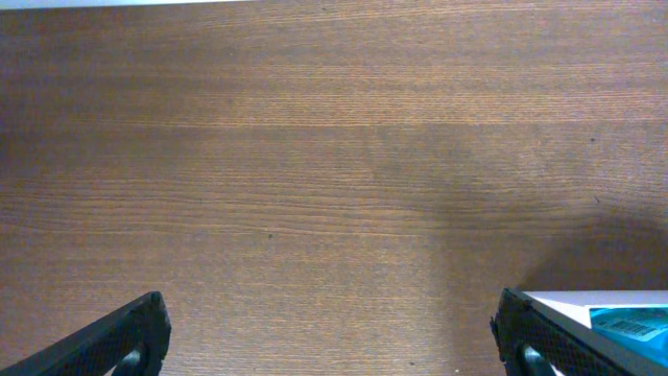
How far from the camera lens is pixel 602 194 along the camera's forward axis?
30.0 cm

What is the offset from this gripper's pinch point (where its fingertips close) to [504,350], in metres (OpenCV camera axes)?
(0.047, 0.010, -0.004)

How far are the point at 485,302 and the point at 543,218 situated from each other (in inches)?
3.57

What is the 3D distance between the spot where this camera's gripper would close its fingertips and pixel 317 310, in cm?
21.3

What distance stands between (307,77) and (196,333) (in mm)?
263

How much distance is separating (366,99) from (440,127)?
7.7 cm

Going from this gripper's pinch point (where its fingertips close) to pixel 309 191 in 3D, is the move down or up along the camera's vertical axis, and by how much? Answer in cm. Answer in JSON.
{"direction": "up", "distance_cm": 3.1}

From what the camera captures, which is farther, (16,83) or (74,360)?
(16,83)

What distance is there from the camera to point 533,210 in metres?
0.301

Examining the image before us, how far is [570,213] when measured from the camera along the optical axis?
0.298 metres

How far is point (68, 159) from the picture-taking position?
0.344 m

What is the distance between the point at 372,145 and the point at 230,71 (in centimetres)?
16.9

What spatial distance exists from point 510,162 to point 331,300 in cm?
20.6

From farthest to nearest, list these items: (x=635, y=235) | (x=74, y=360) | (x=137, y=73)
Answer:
(x=137, y=73) → (x=635, y=235) → (x=74, y=360)

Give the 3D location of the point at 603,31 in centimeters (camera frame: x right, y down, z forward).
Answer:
(26.7, -15.6, 33.4)

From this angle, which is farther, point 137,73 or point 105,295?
point 137,73

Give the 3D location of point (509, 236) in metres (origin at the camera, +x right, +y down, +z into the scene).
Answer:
(0.154, 0.042, 0.297)

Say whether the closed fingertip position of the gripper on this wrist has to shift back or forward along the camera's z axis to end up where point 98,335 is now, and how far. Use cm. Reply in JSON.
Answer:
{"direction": "back", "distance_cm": 2.6}

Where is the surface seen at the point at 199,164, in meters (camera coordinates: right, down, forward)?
(-0.133, -0.024, 0.333)

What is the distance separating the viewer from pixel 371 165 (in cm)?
32.1

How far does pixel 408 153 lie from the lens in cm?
32.1

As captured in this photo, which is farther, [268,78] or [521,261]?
[268,78]

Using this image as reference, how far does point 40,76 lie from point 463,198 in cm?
46.5

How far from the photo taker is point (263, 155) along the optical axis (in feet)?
1.084

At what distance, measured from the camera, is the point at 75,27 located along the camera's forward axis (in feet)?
1.249

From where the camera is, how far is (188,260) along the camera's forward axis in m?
0.312

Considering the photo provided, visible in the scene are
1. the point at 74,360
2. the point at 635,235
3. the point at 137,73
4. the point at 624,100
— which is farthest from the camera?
the point at 137,73
